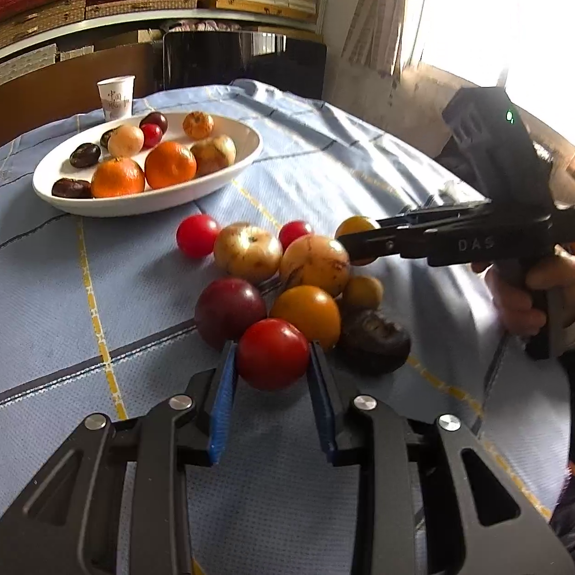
**Question:** In Hebrew reading order, which of the red tomato at (271, 349) or the paper cup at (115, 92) would be read last?
**Answer:** The paper cup.

**Question:** If a tool sweeps the paper cup leftward in the camera image, does the paper cup get closer to the red tomato at (271, 349)?
**Answer:** No.

**Question:** If a sonar at the camera pinged, whose echo would come back last, the red tomato at (271, 349) or the paper cup?
**Answer:** The paper cup.

